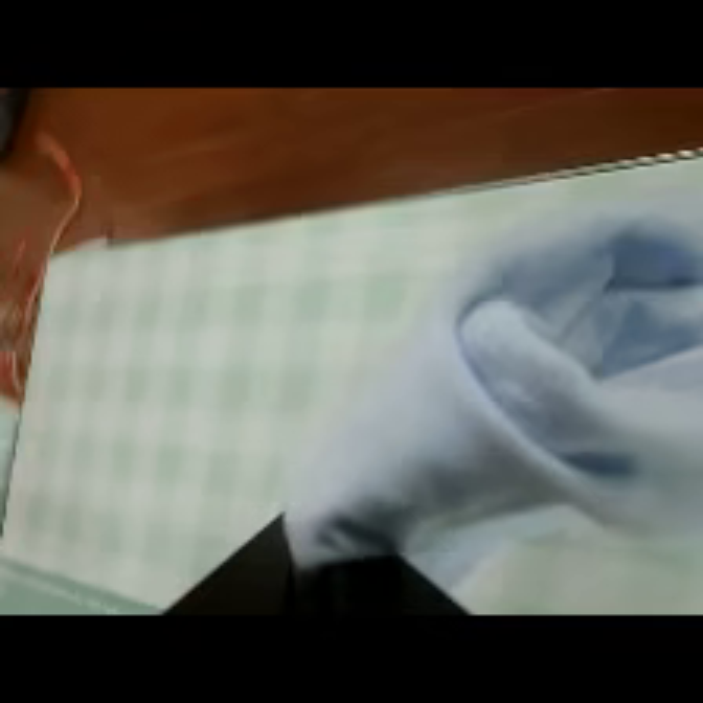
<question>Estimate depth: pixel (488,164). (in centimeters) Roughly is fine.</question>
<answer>55 centimeters</answer>
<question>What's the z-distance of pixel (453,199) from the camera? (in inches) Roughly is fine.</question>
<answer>22 inches</answer>
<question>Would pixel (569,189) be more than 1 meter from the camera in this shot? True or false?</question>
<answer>false</answer>
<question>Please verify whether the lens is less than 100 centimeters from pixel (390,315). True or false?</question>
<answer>true</answer>
